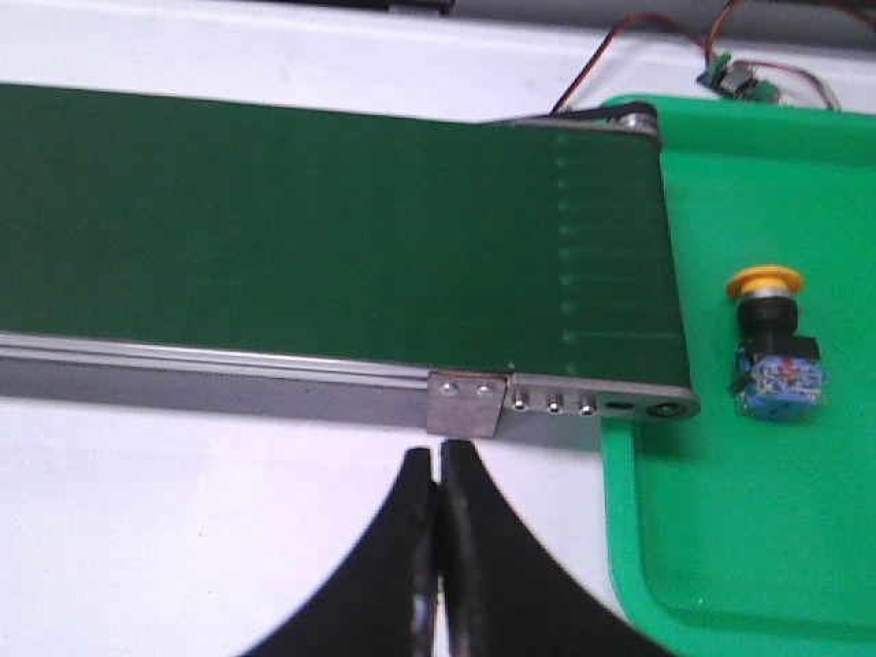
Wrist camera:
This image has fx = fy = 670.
To be level with the green tray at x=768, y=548, the gripper must still advance 5.8 in.
The horizontal and vertical correction to target the green tray is 5.8 in right and 5.3 in down.
The arm's lateral step to align the jaws with the green conveyor belt is 1.9 in left.
Centering the tool tip on the button calls for a sideways translation of 6.2 in right.
The approach depth from the fingertips to the button is about 7.6 in.
The along-axis distance from the fingertips to the green conveyor belt works out to 7.8 in.
